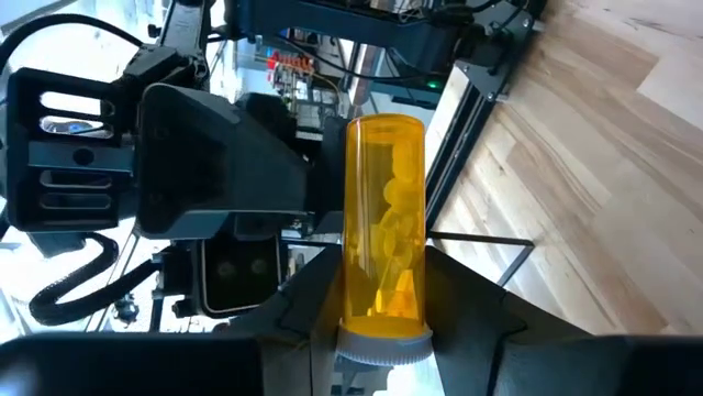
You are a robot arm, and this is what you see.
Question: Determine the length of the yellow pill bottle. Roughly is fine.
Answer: 6 centimeters.

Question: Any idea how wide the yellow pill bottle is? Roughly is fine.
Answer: 2 centimeters.

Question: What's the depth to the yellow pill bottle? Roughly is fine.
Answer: 9 centimeters.

